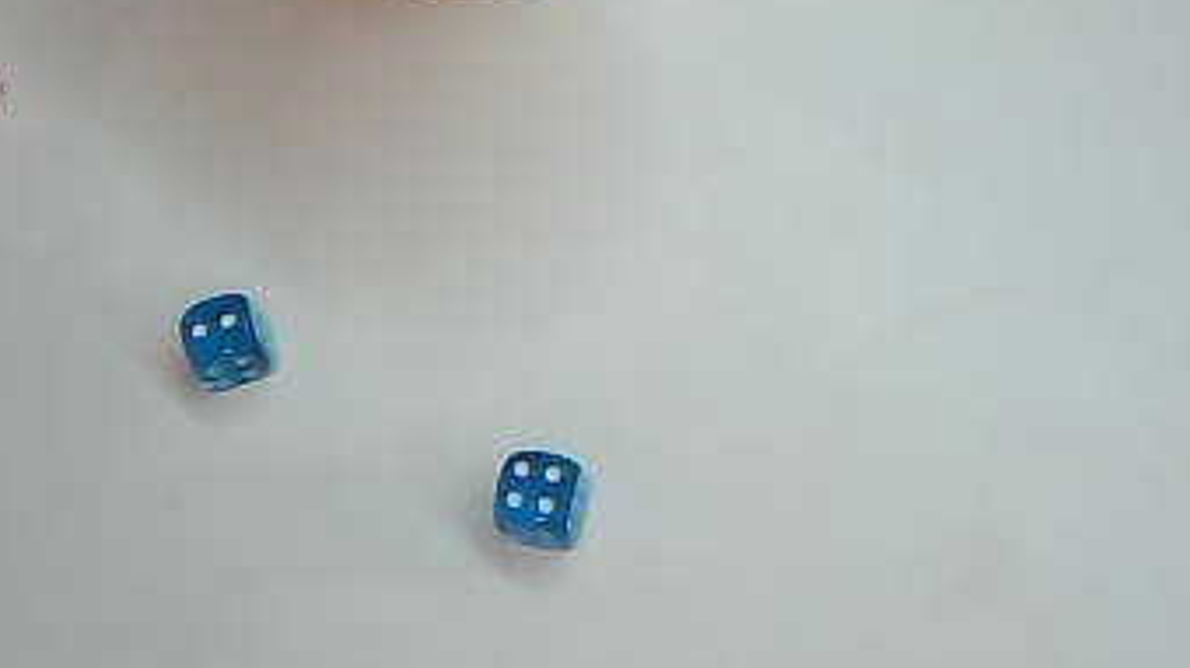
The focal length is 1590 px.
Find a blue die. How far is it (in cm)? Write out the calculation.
Pixel: (544, 484)
Opposite edges: (540, 452), (540, 547)
Size in pixels = 547 - 452 = 95 px
Actual size ≈ 1.4 cm
Distance from the camera = focal length * actual size / size in pixels = 1590 * 1.4 / 95 = 23.4 cm
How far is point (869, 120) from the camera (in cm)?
27.5
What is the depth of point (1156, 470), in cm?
23.9
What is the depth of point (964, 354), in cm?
25.2
